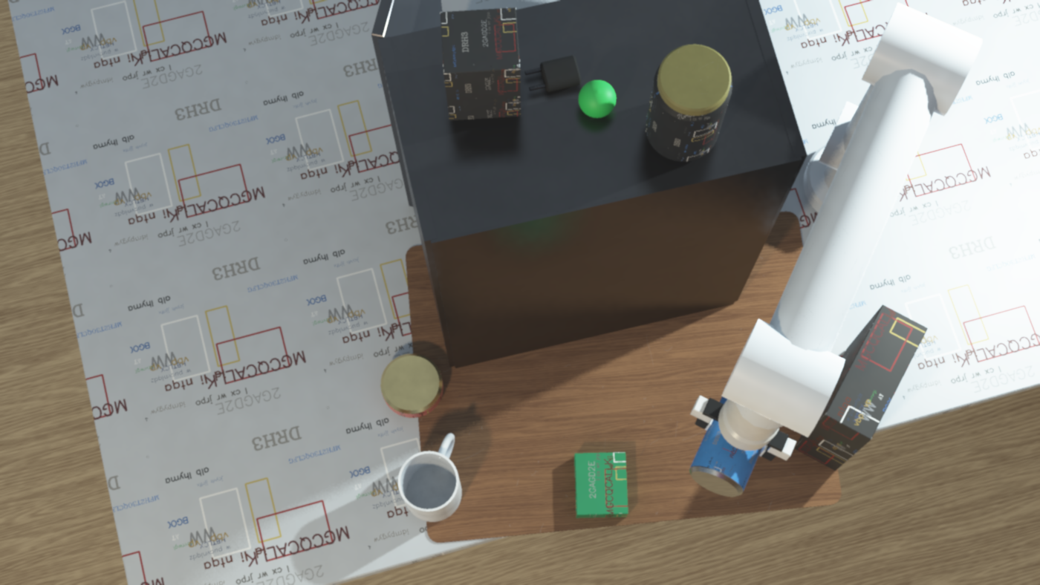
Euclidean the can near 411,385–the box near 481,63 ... 0.68m
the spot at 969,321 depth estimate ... 2.15m
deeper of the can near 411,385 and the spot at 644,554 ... The spot at 644,554
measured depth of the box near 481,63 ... 1.52m
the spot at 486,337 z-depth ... 2.01m
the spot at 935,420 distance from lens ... 3.02m
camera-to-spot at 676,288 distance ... 2.00m
